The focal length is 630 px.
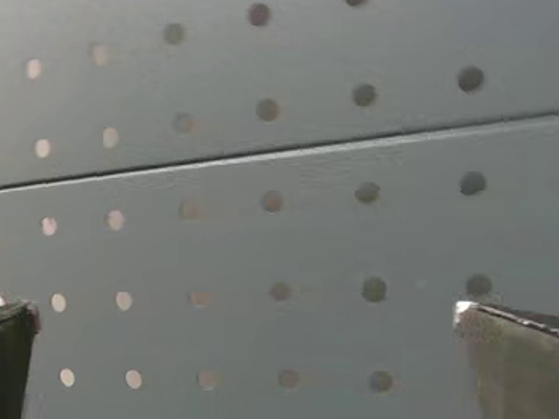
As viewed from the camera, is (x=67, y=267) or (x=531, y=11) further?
(x=67, y=267)

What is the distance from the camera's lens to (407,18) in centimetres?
16.4

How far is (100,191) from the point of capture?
19.4 centimetres

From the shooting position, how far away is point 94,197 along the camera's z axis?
0.195m

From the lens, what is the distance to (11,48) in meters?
0.202

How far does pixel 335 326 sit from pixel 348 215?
0.099 feet

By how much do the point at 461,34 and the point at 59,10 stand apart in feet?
0.389

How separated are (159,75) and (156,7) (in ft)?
0.064

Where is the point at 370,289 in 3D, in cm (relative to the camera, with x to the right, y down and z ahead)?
(2.4, 2.1, 16.8)

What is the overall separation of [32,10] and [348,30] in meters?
0.102

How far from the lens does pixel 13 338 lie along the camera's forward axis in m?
0.087

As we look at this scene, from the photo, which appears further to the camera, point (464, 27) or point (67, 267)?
point (67, 267)

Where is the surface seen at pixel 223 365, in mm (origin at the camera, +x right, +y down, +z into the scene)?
(-17, 46, 182)

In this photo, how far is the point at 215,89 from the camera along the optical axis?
7.10 inches

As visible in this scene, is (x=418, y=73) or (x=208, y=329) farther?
(x=208, y=329)

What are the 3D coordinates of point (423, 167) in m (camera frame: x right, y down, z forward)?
(0.035, -0.010, 0.164)

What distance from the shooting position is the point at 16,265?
0.206 m

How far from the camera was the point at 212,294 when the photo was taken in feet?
0.600

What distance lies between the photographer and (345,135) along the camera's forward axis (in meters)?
0.169

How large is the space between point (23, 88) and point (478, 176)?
0.463 ft

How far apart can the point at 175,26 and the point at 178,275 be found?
0.072 m
